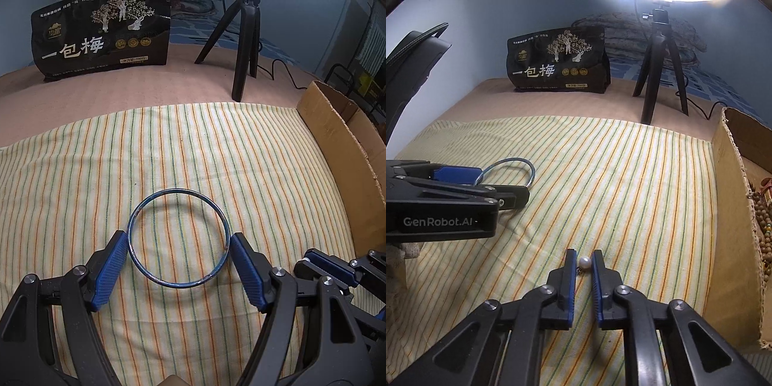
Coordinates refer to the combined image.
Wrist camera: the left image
Give an estimate of the distance between the surface at [72, 313] and the striped cloth @ [58, 193].
From the surface at [72, 313] to the striped cloth @ [58, 193] it is 11.5 cm.

Is the surface at [334, 189] more in the foreground than the striped cloth @ [58, 193]?
No

depth of the surface at [66, 199]
The surface at [66, 199] has a depth from the camera of 12.4 cm.

please estimate depth for the surface at [239, 270]
The surface at [239, 270] lies at roughly 10.1 cm from the camera.

Do you think the surface at [72, 313] or the surface at [128, 301] is closer to the camera?
Measured from the camera, the closer of the surface at [72, 313] and the surface at [128, 301] is the surface at [72, 313].

How much distance separates the camera from the surface at [271, 171]?
The distance between the camera and the surface at [271, 171] comes out to 17.3 cm.

Does the surface at [180, 269] lie beyond 20 cm of the camera?
No

